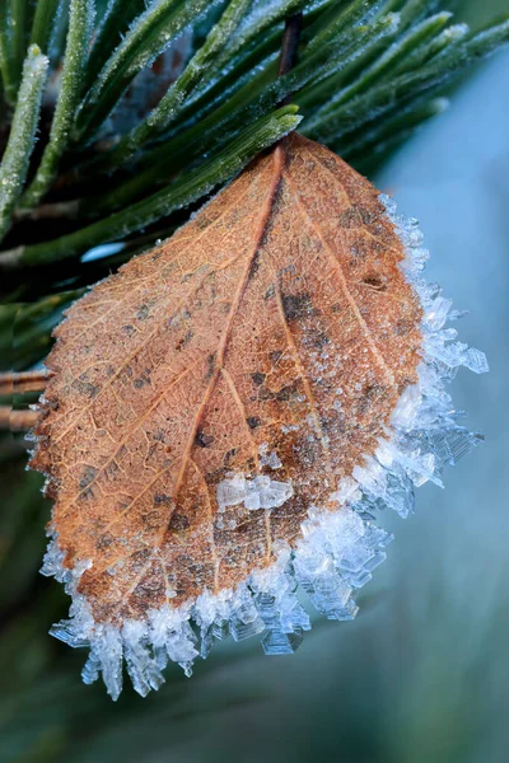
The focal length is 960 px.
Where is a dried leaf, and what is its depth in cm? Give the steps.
Position in the image: (227, 387)
Opposite edges: (85, 600), (364, 181)
Size in the image = √((364 - 85)² + (600 - 181)²) = 503 px
Physical size ≈ 3.5 cm
Depth = focal length · physical size / size in the image = 960 · 3.5 / 503 = 6.7 cm
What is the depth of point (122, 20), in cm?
7.2
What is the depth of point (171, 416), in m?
0.066
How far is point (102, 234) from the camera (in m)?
0.078
